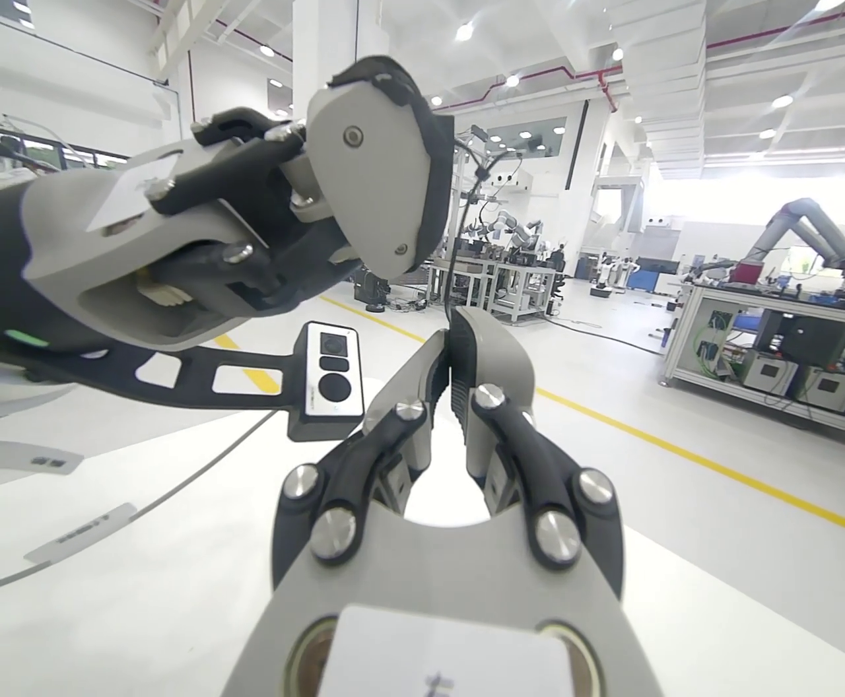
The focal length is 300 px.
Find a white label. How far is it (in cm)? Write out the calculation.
Position in the image: (383, 652)
Edges: (331, 651), (566, 651)
Apparent size = 566 - 331 = 235 px
Physical size ≈ 3.5 cm
Depth = focal length × physical size / apparent size = 300 × 3.5 / 235 = 4.5 cm
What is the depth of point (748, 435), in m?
2.02
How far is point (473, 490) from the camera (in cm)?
42.7
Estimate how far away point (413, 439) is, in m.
0.08
